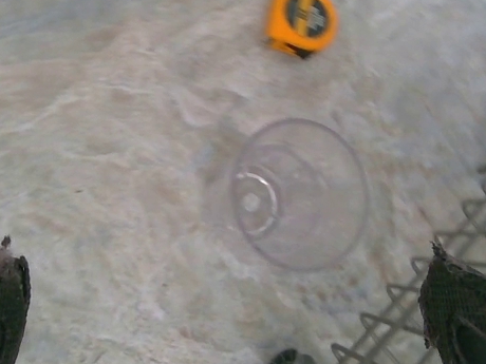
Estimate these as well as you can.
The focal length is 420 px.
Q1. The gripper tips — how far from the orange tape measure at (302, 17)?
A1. 0.283 m

